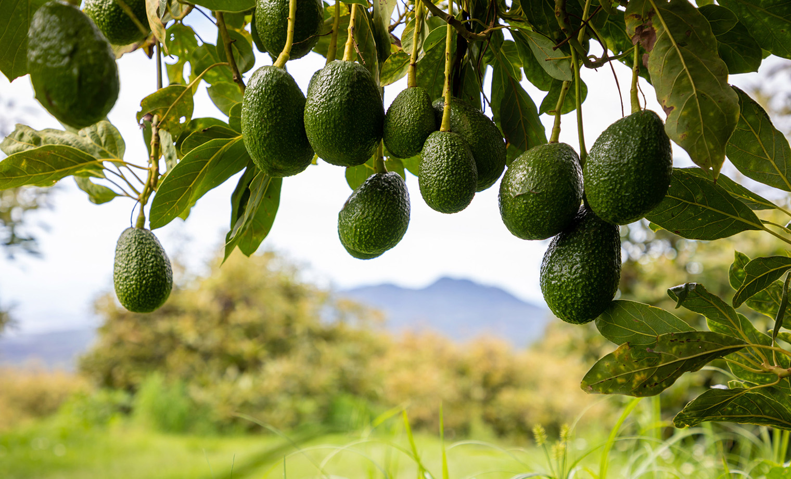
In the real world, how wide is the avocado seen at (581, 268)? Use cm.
6.6 centimetres
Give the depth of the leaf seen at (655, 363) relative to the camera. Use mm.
527 millimetres
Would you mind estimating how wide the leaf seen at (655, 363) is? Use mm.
49 millimetres
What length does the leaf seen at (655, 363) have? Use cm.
14.9 centimetres
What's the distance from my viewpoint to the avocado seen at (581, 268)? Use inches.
19.0 inches
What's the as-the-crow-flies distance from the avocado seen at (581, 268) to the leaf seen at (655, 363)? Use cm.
12.8 centimetres
